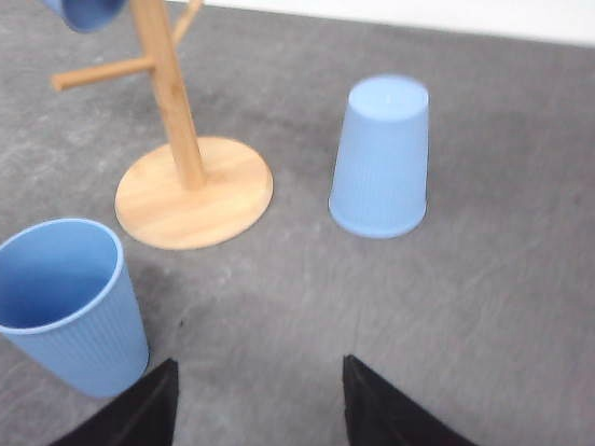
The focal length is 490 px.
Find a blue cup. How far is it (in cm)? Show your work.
Location: (52, 290)
Opposite edges: (2, 244), (147, 349)
Span in the image = √((147 - 2)² + (349 - 244)²) = 179 px
Actual span ≈ 11.5 cm
Distance = focal length × actual span / span in the image = 490 × 11.5 / 179 = 31.5 cm
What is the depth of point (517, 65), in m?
0.56
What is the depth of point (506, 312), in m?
0.35
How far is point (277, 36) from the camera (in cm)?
66.2
